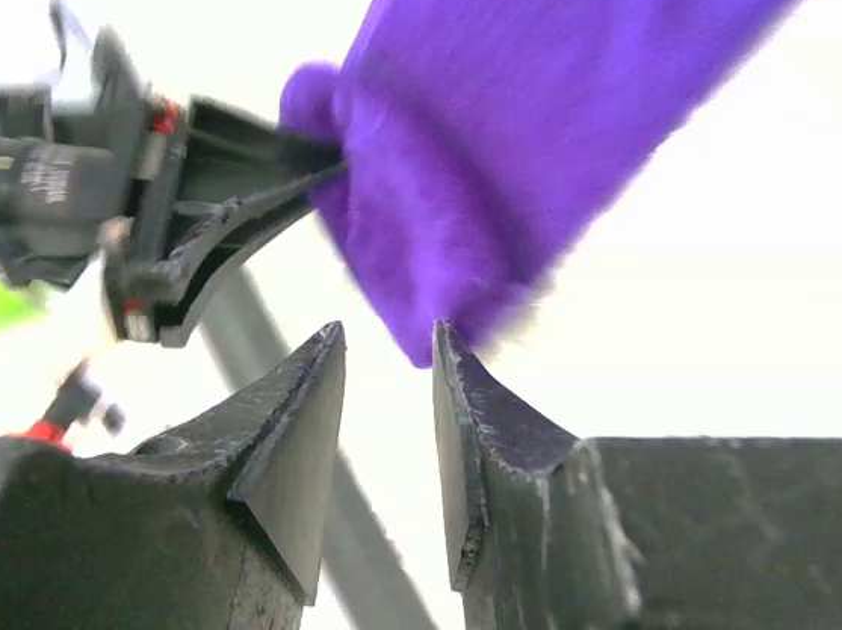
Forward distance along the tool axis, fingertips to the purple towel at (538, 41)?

13.1 cm.

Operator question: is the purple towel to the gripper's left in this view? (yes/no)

No.

